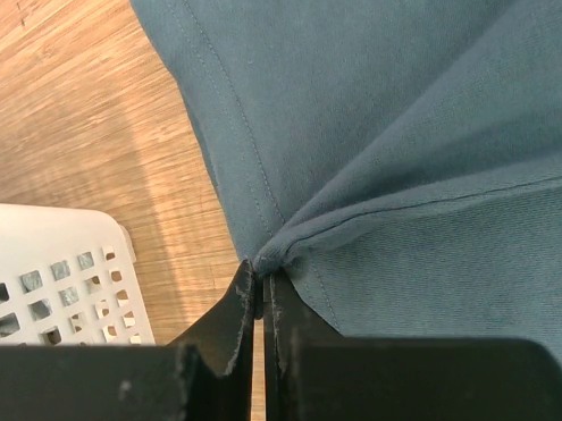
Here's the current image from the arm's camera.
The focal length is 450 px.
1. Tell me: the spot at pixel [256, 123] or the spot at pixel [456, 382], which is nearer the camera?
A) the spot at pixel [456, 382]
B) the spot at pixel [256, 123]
A
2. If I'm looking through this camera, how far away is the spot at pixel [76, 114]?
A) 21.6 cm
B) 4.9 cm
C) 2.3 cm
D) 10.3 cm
A
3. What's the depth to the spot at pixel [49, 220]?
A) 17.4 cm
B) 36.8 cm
A
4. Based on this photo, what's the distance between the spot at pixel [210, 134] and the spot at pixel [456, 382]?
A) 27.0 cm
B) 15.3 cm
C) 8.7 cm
B
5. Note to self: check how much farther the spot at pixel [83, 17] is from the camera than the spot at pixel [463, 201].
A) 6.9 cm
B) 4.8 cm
A
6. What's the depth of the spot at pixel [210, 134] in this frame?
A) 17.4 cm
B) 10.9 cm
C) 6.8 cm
A
